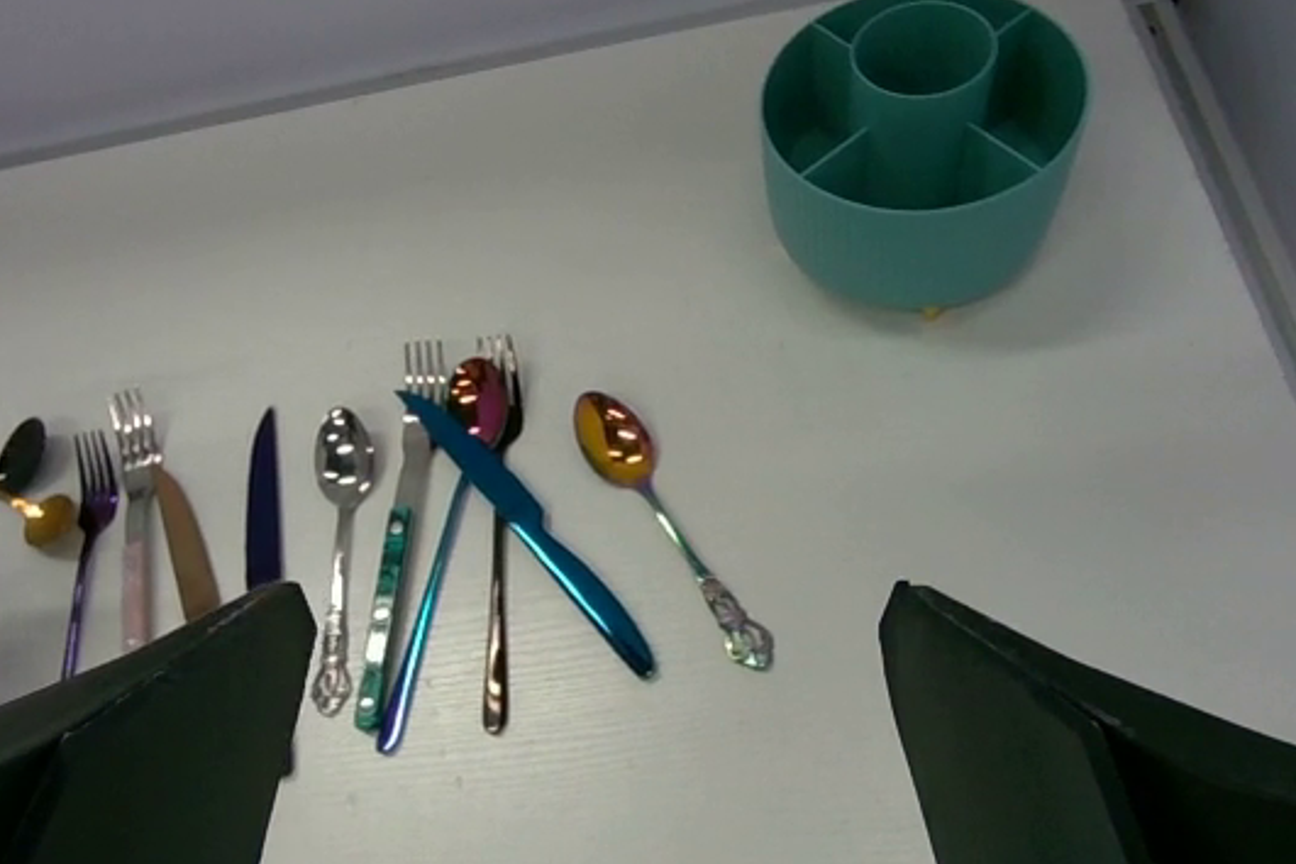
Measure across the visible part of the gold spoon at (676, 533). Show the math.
Actual span ~ 16.3 cm
Edges: (583, 394), (765, 666)
Span in pixels = sqrt((765 - 583)**2 + (666 - 394)**2) = 327 px
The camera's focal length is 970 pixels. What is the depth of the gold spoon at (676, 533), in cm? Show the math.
Depth = focal length * actual span / span in pixels = 970 * 16.3 / 327 = 48.4 cm
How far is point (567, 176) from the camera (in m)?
0.59
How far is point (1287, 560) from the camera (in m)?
0.41
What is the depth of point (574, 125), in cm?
61.5
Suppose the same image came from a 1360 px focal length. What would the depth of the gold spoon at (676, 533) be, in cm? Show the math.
Depth = focal length * actual span / span in pixels = 1360 * 16.3 / 327 = 67.8 cm
